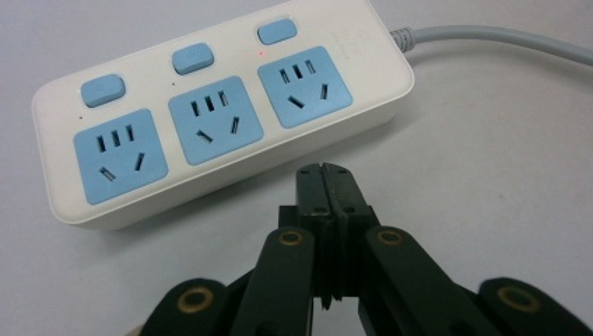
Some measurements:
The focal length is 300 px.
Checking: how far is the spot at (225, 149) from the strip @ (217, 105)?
about 0.8 inches
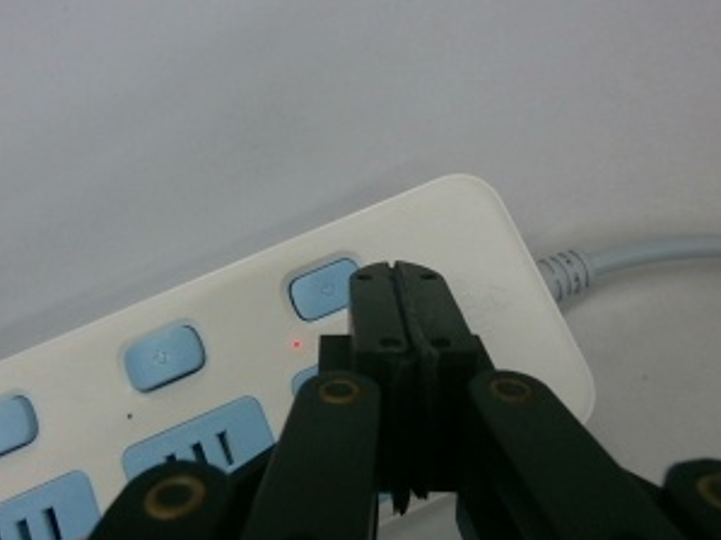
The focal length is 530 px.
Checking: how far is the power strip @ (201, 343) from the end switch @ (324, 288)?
about 1.3 inches
